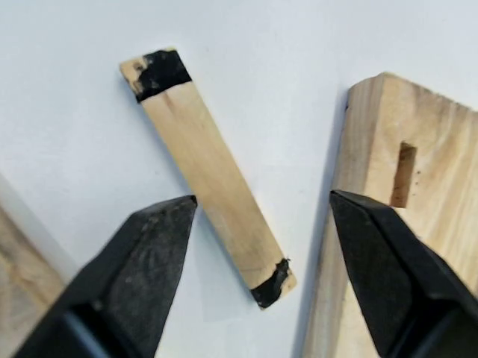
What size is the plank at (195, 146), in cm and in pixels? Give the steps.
Actual size ≈ 13.9 cm
Edge pixels: (145, 55), (279, 296)
Size in pixels = √((279 − 145)² + (296 − 55)²) = 276 px
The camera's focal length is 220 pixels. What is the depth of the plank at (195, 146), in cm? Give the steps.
Distance = focal length × actual size ÷ size in pixels = 220 × 13.9 ÷ 276 = 11.1 cm
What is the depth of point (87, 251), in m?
0.11
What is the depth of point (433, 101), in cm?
13.1
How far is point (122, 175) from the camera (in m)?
0.11
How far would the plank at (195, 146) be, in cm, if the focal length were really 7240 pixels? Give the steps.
Distance = focal length × actual size ÷ size in pixels = 7240 × 13.9 ÷ 276 = 364.6 cm
